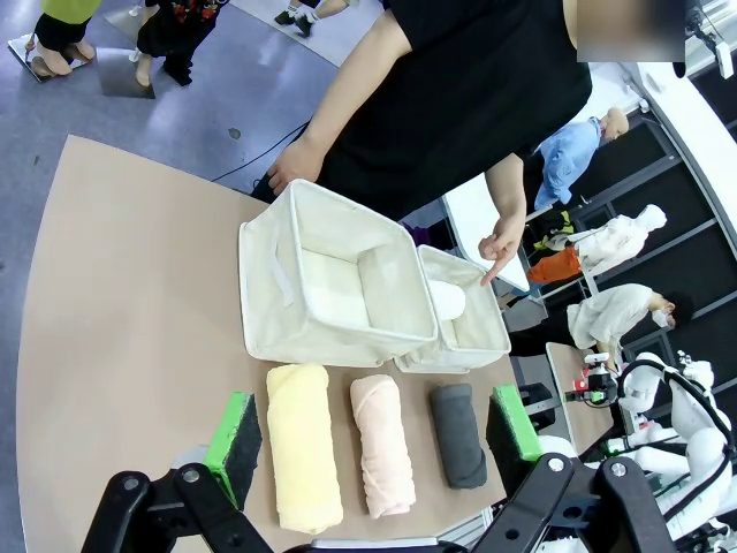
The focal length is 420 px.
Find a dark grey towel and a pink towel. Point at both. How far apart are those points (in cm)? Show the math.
Dark grey towel: at (462, 454), depth: about 70.9 cm
Pink towel: at (374, 394), depth: about 60.2 cm
Gap across the image: about 22.1 cm
Depth gap = 70.9 - 60.2 = 10.7 cm
Total distance = sqrt(gap across the image^2 + depth gap^2) = sqrt(22.1^2 + 10.7^2) = 24.6 cm
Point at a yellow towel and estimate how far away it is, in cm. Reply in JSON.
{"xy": [305, 475], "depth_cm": 45.0}
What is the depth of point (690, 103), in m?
3.40
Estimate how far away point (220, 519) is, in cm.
7.9
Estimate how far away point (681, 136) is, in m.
3.50
